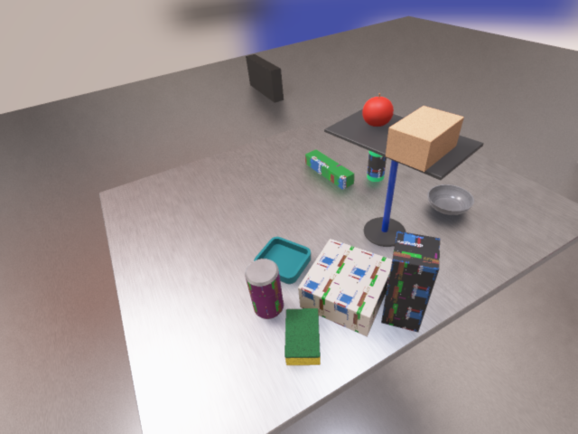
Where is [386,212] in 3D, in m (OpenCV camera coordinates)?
(0.235, -0.010, 0.819)

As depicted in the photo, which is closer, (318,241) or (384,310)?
(384,310)

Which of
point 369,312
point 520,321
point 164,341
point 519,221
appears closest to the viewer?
point 369,312

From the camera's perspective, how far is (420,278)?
0.560 meters

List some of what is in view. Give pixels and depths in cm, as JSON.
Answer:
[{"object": "tray", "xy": [286, 258], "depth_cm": 82.8}, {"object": "can", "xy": [265, 288], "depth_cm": 63.7}, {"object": "bowl", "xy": [450, 199], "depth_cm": 94.1}, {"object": "box", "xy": [411, 279], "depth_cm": 57.0}]

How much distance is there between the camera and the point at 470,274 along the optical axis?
29.63 inches

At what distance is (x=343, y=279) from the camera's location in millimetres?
683

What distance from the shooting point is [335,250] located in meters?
0.745

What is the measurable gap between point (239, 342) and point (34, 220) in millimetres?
2386

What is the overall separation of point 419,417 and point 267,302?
3.237ft

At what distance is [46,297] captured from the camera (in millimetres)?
1831

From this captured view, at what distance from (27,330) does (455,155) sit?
6.720 feet

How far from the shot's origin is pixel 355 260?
2.354 ft

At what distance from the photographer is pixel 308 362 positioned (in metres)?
0.618

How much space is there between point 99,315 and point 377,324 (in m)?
1.569

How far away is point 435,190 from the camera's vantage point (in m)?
0.944

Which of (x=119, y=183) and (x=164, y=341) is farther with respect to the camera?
(x=119, y=183)

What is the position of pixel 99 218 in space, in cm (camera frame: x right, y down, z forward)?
(-129.7, 0.9, 231.4)
